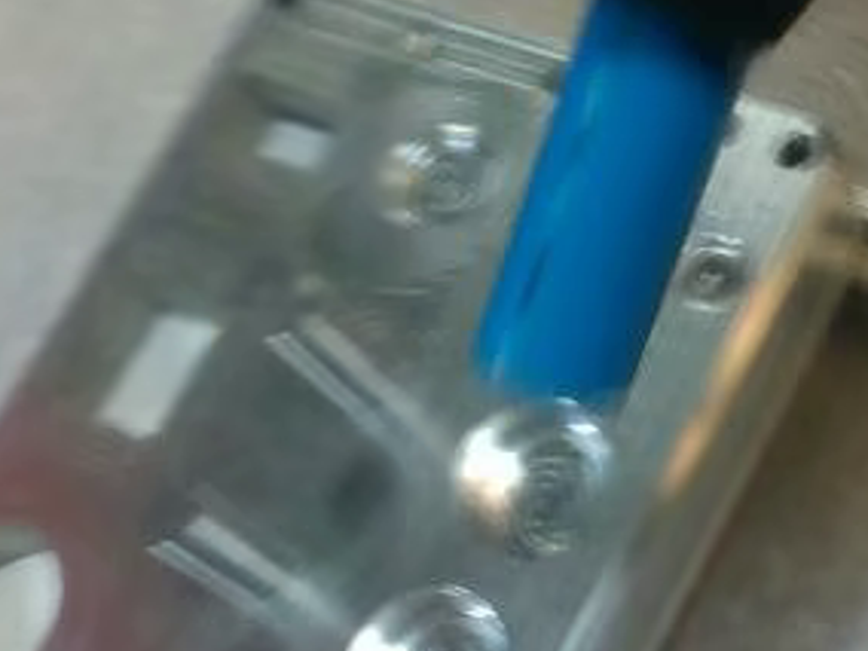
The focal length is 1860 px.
length of the blue cylinder @ x=646, y=102 ... 3.9 centimetres
true width of the blue cylinder @ x=646, y=102 ... 1.5 centimetres
